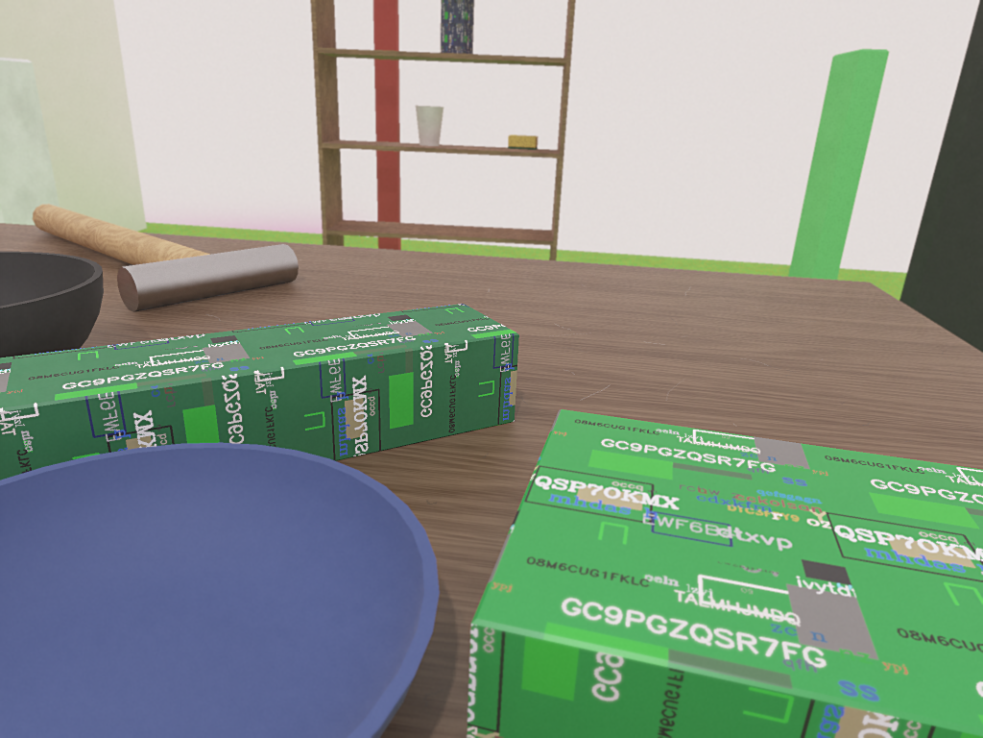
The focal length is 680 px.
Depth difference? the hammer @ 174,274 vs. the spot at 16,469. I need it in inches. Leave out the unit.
8.4
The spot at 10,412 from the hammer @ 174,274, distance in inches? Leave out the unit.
9.3
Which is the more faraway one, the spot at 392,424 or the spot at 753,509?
spot at 392,424
